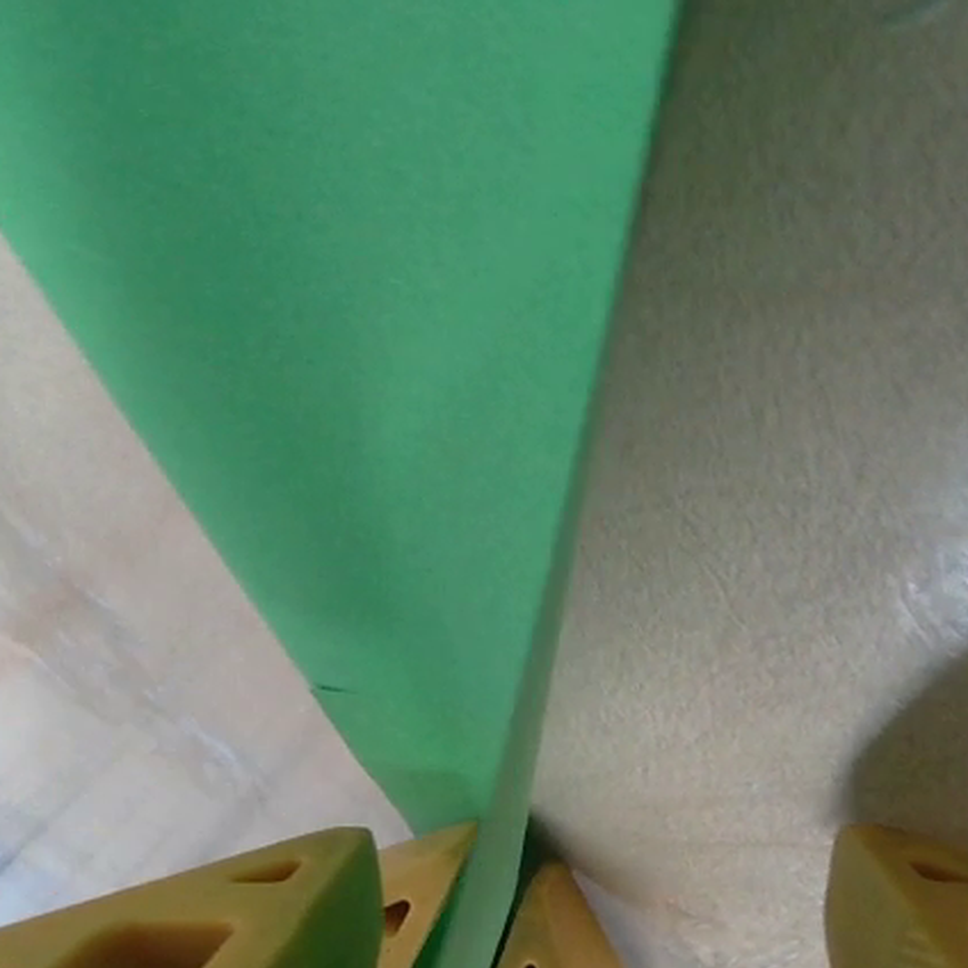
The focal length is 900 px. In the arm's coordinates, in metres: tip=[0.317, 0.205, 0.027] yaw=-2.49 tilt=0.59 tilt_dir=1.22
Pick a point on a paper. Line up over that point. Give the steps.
Paper: at (334, 343)
Going straight down, the gripper lands at: (675, 752)
Offset right in the picture ≈ -0.035 m
Offset up in the picture ≈ 0.047 m
Picture right, in the arm's axes = (cos(yaw), sin(yaw)) = (cos(-2.49), sin(-2.49)) = (-0.795, -0.606)
Picture up, in the arm's axes = (-sin(yaw), cos(yaw)) = (0.606, -0.795)
Move = offset right × picture right + offset up × picture up = -0.035 × (-0.795, -0.606) + 0.047 × (0.606, -0.795) = (0.056, -0.016) m
New position = tip + move = (0.317, 0.205) + (0.056, -0.016) = (0.373, 0.189) m
Length of the move = √(0.056² + (-0.016)²) = 0.058 m
Lined up already (within 0.02 m)? 0.058 ≥ 0.02, so no
